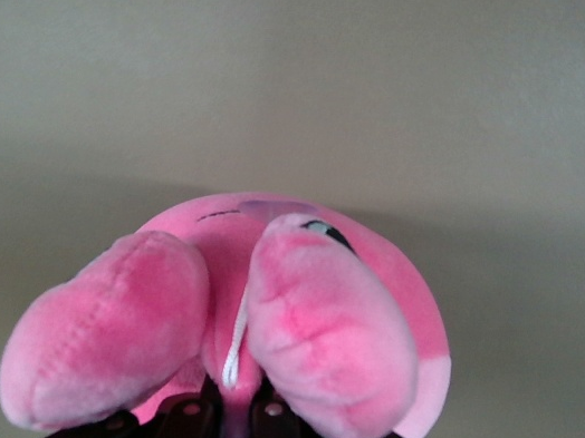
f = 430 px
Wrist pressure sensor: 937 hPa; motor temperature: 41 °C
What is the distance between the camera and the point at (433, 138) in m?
0.295
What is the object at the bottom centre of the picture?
A pink plush toy.
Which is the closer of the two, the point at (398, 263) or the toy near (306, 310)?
toy near (306, 310)
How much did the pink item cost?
Can't tell from the photo.
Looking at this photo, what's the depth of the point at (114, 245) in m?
0.123
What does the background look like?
A plain, greyish surface.
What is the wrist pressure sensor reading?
937 hPa
